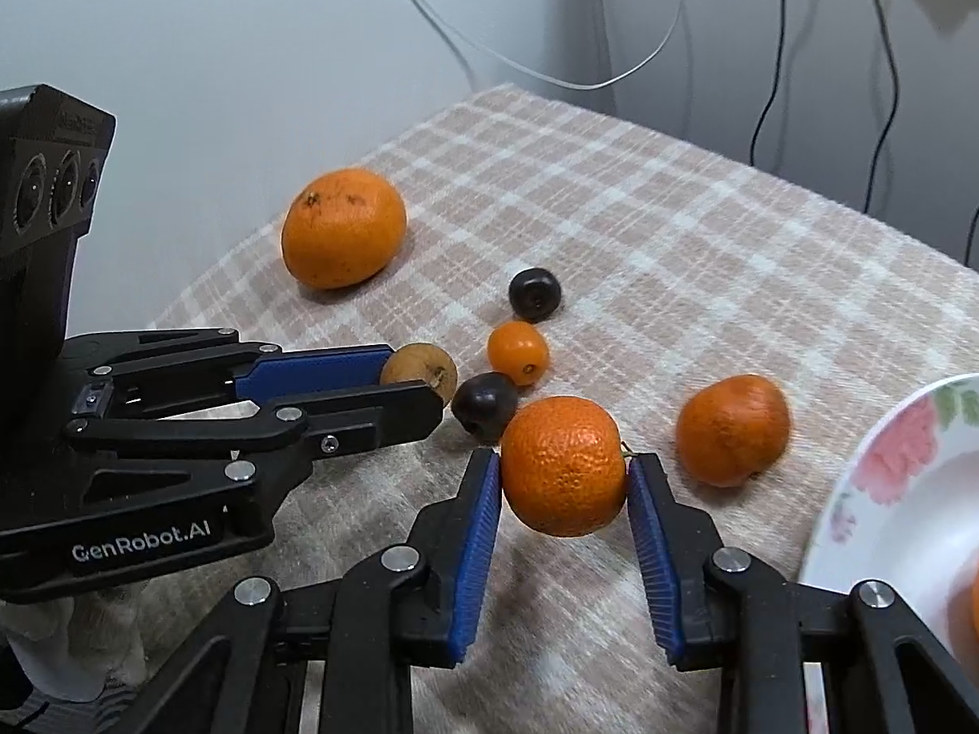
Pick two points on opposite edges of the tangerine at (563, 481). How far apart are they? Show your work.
Real size ≈ 3.6 cm
Opposite edges: (559, 395), (567, 538)
Apparent size = √((567 - 559)² + (538 - 395)²) = 143 px
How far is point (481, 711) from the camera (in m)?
0.121
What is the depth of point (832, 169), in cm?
40.4
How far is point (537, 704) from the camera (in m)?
0.121
